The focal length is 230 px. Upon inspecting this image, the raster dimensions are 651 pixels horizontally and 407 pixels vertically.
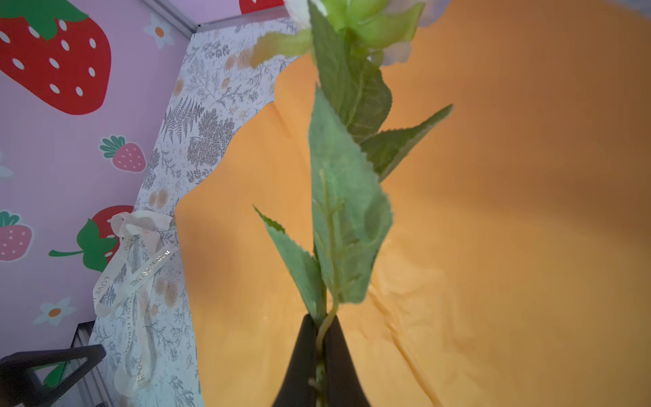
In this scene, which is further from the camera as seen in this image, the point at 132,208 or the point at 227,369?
the point at 132,208

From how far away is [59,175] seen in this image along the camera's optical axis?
465 millimetres

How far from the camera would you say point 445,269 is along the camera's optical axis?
19.3 cm

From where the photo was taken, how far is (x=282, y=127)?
325mm

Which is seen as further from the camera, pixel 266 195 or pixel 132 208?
pixel 132 208

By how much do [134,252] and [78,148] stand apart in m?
0.236

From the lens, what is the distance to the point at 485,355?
0.560 ft

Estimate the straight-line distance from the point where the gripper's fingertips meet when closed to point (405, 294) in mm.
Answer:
139

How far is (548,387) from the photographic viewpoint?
15.2cm

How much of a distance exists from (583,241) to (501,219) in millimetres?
46

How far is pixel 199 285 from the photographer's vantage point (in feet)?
1.167

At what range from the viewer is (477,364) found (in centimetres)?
17.2

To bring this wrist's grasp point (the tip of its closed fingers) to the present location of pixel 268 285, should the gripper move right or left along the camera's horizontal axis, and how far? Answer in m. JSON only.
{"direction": "left", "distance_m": 0.065}

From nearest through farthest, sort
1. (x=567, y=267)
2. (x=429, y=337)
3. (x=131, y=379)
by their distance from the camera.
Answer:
(x=567, y=267)
(x=429, y=337)
(x=131, y=379)

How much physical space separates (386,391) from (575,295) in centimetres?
15.8

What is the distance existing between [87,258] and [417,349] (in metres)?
0.715

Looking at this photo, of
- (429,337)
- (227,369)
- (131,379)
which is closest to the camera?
(429,337)

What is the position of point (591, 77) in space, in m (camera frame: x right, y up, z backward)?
(0.202, 0.084, -0.170)

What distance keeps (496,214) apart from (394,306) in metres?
0.112

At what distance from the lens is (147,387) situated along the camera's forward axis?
1.241ft

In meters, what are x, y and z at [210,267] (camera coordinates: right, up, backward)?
(-0.171, -0.099, -0.351)

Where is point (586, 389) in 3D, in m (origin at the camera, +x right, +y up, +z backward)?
(0.168, -0.114, -0.144)

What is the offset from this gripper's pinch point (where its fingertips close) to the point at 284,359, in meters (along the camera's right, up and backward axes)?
(-0.040, -0.120, -0.163)

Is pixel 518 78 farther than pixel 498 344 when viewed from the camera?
Yes

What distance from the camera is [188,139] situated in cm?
45.5

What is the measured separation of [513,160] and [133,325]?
2.039 feet

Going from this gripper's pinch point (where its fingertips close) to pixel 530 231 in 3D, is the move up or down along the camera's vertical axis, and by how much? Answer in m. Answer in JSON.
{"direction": "up", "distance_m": 0.027}
